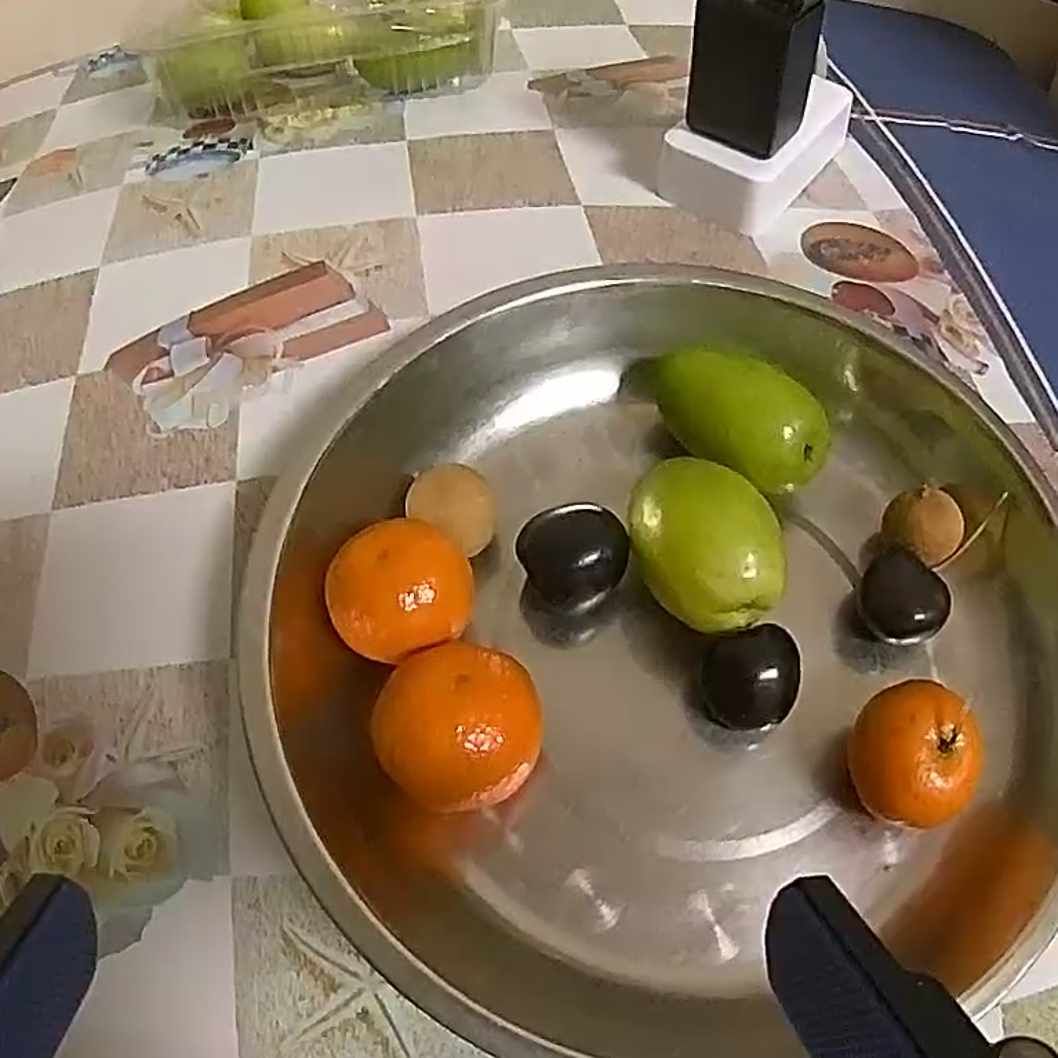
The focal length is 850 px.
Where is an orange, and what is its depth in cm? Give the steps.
Location: (455, 730)
Endpoints: (372, 748), (540, 706)
Size in pixels = sqrt((540 - 372)**2 + (748 - 706)**2) = 173 px
True size ~ 3.9 cm
Distance = focal length * true size / size in pixels = 850 * 3.9 / 173 = 19.2 cm
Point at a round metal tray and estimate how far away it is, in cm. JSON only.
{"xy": [578, 929], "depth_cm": 19.7}
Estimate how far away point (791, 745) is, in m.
0.21
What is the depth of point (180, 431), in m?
0.27
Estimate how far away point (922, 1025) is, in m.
0.07
